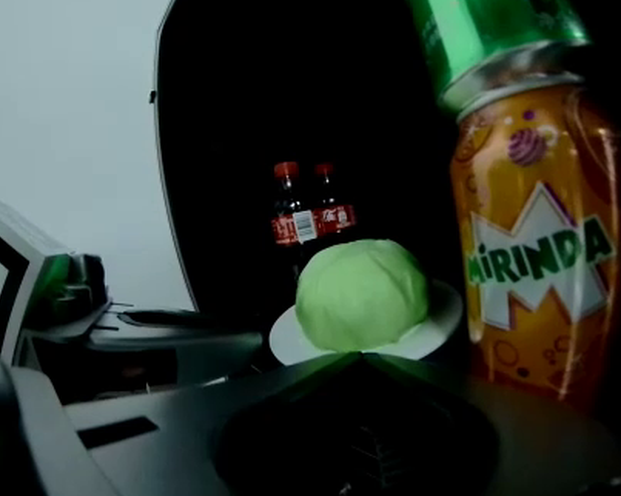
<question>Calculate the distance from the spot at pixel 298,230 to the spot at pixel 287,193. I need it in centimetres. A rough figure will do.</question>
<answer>~5 centimetres.</answer>
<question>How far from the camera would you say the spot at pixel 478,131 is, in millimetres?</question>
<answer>~58 millimetres.</answer>
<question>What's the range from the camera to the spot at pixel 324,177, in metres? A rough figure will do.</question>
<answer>~0.31 metres.</answer>
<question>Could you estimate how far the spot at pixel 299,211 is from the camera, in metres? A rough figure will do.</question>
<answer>~0.26 metres.</answer>
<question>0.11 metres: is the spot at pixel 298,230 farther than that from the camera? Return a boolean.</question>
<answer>True</answer>
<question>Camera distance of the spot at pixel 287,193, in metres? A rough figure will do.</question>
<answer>~0.27 metres.</answer>
